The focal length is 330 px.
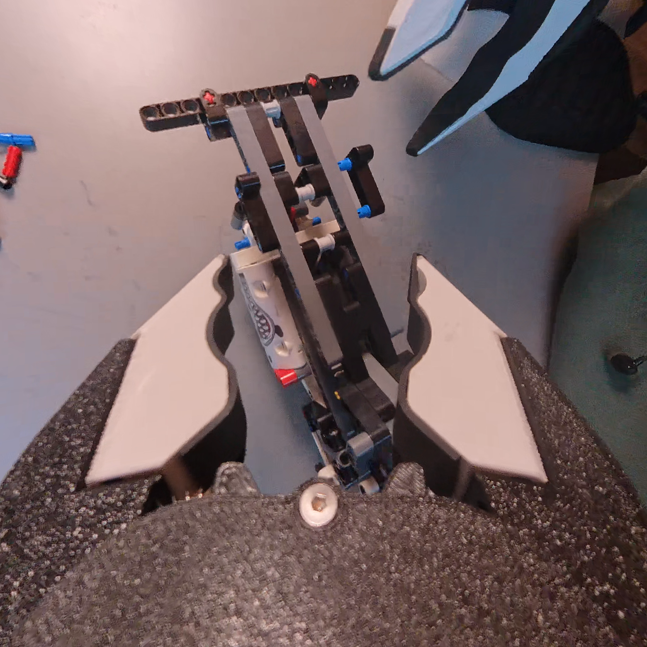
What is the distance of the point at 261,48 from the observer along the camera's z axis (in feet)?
0.671

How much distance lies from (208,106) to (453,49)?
12.1cm

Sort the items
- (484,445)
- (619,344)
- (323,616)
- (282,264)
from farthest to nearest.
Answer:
(619,344) > (282,264) > (484,445) > (323,616)

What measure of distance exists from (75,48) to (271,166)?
14.7 centimetres

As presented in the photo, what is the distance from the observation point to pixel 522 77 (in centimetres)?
14.2

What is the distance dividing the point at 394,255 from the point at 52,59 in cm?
22.7

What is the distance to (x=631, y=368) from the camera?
226 mm

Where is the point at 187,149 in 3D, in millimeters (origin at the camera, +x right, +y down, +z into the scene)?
(-81, -104, 191)

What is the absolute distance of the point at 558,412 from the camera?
0.073m

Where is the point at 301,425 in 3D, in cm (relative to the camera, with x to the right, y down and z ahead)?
(-1.3, 6.1, 21.1)

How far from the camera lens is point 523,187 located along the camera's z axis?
0.908 ft

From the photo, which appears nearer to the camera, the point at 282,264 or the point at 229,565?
the point at 229,565

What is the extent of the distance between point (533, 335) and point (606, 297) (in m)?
0.058

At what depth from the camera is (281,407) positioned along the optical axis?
20.9 centimetres

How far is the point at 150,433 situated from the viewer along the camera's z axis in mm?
69

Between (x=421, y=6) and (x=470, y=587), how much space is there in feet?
0.495

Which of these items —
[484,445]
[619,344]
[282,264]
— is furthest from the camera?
[619,344]

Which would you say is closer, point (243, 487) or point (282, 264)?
point (243, 487)

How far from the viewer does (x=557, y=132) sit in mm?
273

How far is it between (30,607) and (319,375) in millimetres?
108

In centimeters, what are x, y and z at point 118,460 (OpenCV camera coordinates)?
(-3.8, 2.5, 6.5)

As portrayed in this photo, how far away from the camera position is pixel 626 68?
0.295m
